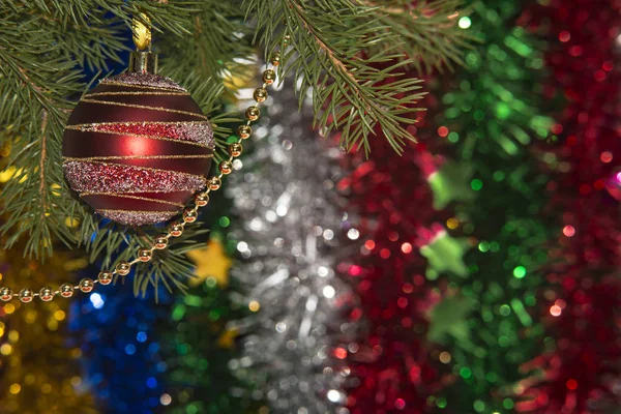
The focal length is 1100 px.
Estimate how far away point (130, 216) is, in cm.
50.8
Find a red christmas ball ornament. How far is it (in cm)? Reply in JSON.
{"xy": [138, 148], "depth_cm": 48.6}
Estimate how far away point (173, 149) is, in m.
0.492
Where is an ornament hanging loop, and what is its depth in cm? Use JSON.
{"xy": [142, 47], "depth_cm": 53.6}
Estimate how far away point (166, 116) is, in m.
0.490
